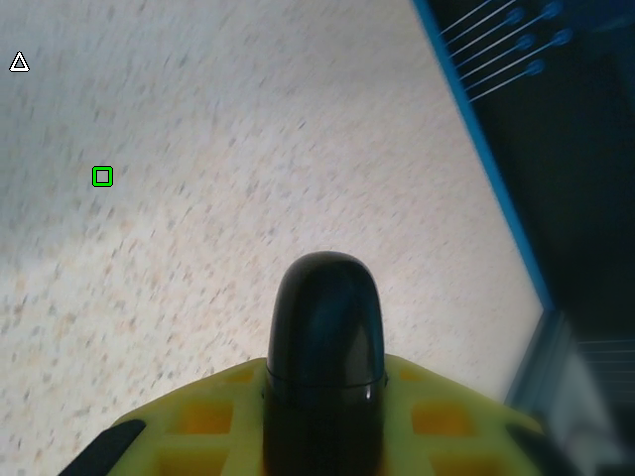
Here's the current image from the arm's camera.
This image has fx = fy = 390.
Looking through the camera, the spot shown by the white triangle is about 19 centimeters away.
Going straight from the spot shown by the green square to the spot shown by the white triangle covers 7 centimeters.
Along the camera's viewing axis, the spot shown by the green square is 21 centimeters out.
